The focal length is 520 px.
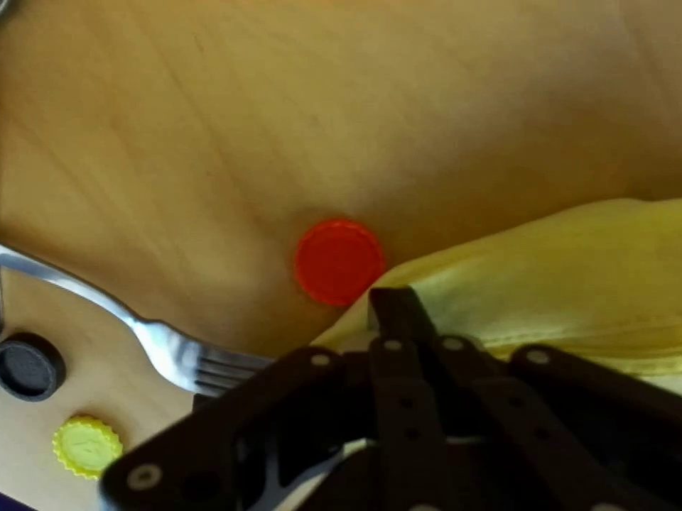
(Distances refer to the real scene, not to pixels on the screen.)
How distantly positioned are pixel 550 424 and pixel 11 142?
19.7 cm

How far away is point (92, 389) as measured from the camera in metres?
0.224

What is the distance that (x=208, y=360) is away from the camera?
0.662 feet

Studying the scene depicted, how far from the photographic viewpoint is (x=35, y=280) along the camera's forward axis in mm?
207

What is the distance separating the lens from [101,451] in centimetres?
23.0

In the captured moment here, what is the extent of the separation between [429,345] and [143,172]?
0.120m

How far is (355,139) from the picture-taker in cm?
17.2

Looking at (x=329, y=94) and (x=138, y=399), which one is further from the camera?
(x=138, y=399)

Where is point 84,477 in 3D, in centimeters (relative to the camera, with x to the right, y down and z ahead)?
(-12.1, 10.5, 23.6)

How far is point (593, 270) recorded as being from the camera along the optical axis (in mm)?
157

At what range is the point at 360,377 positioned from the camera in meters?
0.123

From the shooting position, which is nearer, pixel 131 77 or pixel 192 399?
pixel 131 77

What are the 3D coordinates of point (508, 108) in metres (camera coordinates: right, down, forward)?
(0.051, -0.045, 0.163)

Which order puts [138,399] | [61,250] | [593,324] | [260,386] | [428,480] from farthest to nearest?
[138,399], [61,250], [593,324], [260,386], [428,480]

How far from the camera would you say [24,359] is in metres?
0.215

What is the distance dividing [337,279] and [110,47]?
0.109m

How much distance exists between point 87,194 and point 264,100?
0.078 metres

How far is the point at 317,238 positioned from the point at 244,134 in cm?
4.3

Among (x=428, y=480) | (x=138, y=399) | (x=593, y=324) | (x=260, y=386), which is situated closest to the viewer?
(x=428, y=480)

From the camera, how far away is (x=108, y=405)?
0.226 meters

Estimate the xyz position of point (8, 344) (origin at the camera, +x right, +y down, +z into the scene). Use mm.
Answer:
(-141, 38, 211)

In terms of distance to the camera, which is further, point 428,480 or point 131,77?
point 131,77

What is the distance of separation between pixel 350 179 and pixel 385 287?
3.8 centimetres
